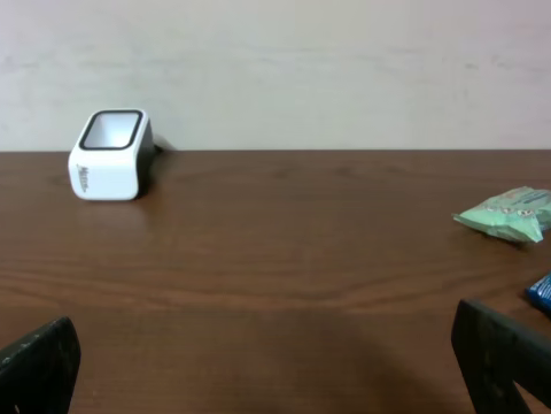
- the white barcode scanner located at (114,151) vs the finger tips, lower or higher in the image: Higher.
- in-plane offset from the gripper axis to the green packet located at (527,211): Right by 271 mm, down by 87 mm.
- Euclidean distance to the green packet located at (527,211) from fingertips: 388 mm.
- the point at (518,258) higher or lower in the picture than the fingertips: Higher.
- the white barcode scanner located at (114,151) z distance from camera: 450 mm.
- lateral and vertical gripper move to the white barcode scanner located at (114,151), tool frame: Left by 173 mm, down by 56 mm.
